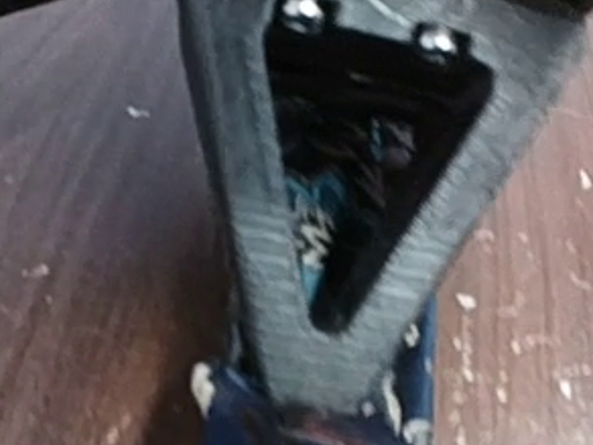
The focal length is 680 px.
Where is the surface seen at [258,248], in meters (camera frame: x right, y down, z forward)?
(-0.006, 0.004, 0.102)

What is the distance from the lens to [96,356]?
0.425ft

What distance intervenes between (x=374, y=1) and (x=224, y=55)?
24 mm

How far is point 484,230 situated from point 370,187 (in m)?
0.04

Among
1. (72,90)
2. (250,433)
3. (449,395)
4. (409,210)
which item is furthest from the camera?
(72,90)

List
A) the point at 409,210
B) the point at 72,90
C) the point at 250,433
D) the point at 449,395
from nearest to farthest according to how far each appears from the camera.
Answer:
the point at 250,433 → the point at 409,210 → the point at 449,395 → the point at 72,90

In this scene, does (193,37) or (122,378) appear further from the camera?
(122,378)

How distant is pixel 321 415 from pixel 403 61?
56 millimetres

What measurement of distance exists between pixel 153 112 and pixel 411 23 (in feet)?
0.34

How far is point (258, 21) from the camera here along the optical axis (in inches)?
3.84

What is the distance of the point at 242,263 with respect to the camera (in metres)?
0.10

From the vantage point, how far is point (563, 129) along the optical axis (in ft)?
0.65

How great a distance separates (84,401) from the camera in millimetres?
122

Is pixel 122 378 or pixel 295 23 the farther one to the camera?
pixel 122 378

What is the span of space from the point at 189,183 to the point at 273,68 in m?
0.06

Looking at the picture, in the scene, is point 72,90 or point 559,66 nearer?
point 559,66

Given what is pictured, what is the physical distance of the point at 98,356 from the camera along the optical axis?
13.0 centimetres

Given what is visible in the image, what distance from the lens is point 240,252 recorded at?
10.2 centimetres

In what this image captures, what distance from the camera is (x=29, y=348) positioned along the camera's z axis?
130 mm

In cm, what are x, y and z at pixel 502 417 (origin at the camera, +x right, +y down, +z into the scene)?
(4.1, 3.7, 12.6)

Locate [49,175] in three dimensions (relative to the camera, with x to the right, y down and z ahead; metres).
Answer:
(-0.063, -0.013, 0.168)

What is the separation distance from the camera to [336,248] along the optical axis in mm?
131

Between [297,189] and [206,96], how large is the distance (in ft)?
0.14
